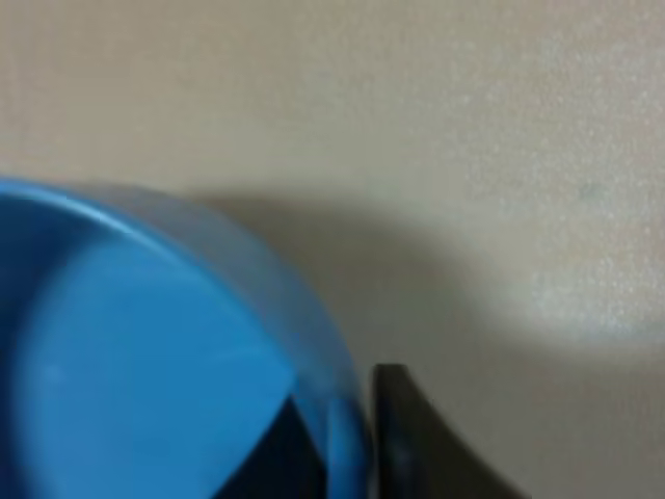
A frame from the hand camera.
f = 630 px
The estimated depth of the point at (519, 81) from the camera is 162 mm.
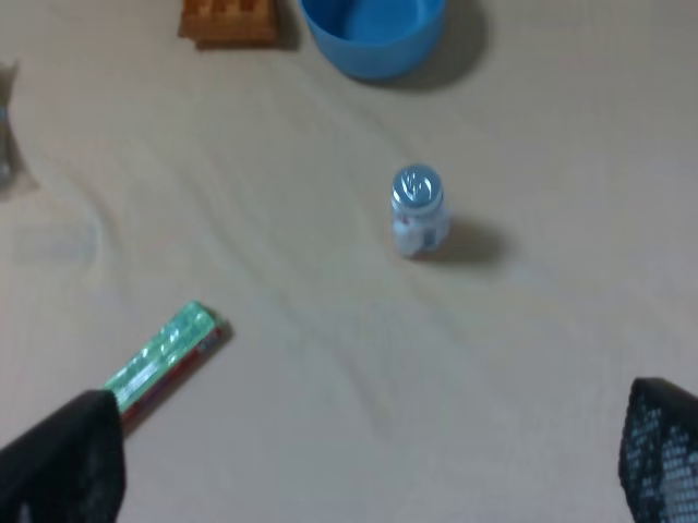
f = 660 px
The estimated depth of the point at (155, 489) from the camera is 451 mm.
